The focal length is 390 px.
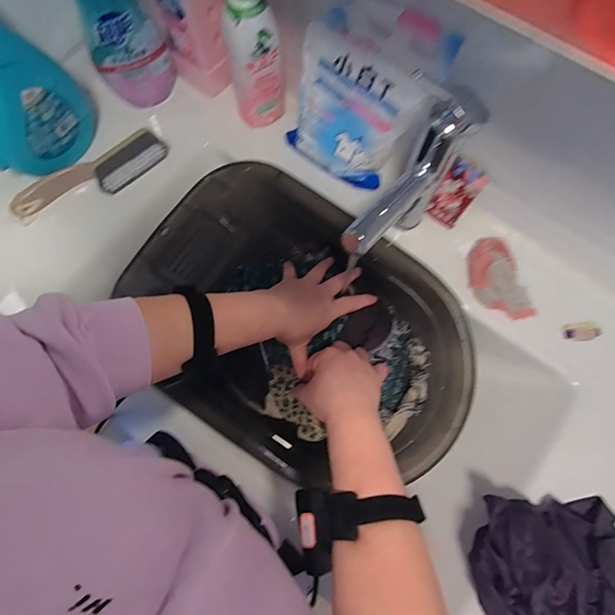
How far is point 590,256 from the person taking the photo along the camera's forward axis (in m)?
0.493

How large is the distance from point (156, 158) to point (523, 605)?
67.4 centimetres

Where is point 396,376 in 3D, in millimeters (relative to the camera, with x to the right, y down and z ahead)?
(118, 92, 516)

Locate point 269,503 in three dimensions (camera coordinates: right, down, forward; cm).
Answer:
(-4.3, 21.9, 43.3)

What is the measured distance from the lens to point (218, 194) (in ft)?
1.791

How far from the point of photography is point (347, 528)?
1.028 feet

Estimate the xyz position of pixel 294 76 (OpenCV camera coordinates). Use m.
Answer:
(-0.018, -0.324, 0.546)

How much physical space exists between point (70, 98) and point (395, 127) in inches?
16.34

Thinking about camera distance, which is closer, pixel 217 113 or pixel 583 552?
pixel 583 552

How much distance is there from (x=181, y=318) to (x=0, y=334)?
5.15 inches

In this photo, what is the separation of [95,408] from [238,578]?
0.164 m

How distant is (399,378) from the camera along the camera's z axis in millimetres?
518

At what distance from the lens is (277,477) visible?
45.9 centimetres

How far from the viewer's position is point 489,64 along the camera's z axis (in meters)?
0.385

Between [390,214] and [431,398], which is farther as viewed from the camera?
[431,398]

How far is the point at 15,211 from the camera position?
51.5 centimetres

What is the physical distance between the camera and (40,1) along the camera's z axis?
465 mm

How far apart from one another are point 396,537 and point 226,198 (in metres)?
0.450

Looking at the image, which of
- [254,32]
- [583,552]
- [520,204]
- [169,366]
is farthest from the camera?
[520,204]

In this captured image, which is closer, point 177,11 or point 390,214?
point 390,214

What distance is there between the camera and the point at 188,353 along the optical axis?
0.361 meters

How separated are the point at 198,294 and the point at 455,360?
0.364 meters

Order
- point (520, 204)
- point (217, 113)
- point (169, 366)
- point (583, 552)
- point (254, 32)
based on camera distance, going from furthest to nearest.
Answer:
point (217, 113)
point (520, 204)
point (254, 32)
point (583, 552)
point (169, 366)
